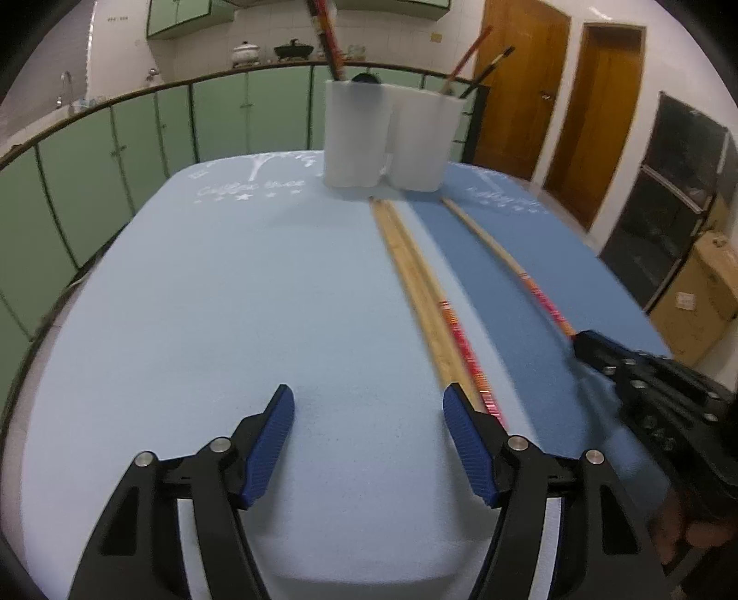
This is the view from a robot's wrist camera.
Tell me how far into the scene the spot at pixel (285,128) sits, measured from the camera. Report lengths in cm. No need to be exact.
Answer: 162 centimetres
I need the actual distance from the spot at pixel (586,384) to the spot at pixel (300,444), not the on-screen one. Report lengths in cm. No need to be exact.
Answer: 18 centimetres
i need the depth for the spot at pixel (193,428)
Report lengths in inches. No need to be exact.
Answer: 4 inches
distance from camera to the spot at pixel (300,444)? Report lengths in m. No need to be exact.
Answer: 0.11 metres
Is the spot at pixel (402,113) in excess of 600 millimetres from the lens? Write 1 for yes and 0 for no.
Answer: 0
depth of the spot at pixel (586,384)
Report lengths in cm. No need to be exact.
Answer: 14 centimetres
